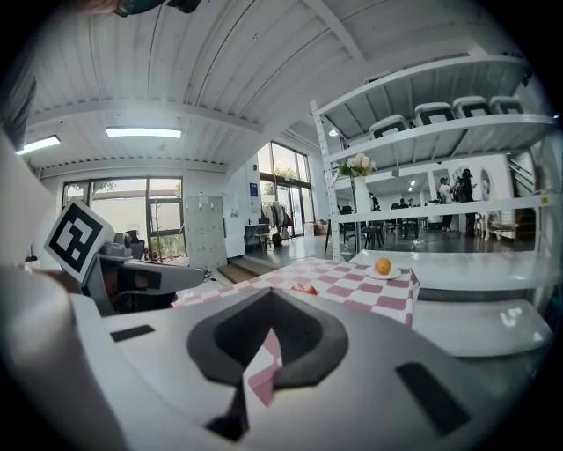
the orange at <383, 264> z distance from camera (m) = 0.44
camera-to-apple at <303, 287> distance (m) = 0.34
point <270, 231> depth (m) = 4.41
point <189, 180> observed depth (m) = 3.01
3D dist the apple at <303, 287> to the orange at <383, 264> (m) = 0.37
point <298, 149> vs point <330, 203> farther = point <298, 149>
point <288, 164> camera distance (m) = 5.50
